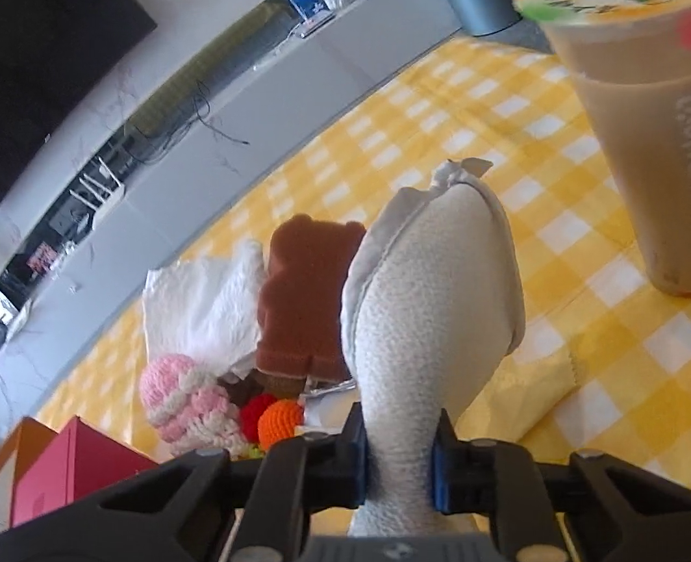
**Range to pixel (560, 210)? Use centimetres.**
It's 28.5 cm away.

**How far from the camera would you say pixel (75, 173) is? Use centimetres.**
The camera is 166.2 cm from pixel (75, 173).

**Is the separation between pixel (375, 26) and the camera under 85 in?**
yes

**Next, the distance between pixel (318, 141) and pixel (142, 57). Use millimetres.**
Close to 1341 mm.

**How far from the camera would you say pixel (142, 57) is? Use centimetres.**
Depth: 151.1 cm.

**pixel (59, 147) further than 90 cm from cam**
yes

